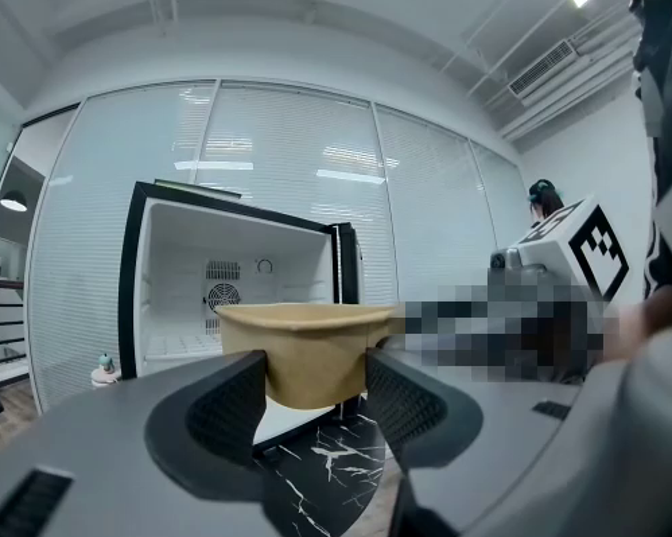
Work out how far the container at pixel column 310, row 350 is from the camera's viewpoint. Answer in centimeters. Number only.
9.0
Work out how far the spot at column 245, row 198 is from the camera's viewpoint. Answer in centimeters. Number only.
89.2
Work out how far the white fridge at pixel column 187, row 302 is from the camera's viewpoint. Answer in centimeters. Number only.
40.8
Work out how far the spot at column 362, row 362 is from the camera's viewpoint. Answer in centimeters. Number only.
10.2
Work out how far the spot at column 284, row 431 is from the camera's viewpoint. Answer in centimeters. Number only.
34.0
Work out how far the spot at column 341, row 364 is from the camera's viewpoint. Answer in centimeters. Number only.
9.6
